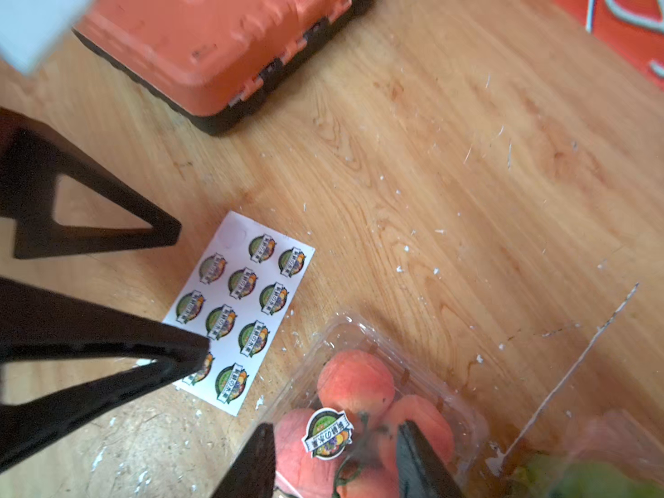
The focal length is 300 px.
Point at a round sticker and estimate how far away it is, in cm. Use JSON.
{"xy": [328, 433], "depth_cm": 15.8}
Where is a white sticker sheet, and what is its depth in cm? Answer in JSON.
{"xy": [241, 306], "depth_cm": 21.9}
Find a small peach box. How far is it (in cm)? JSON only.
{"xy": [363, 391], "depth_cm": 16.6}
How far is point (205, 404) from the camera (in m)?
0.196
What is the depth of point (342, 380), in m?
0.171
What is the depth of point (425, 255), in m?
0.239
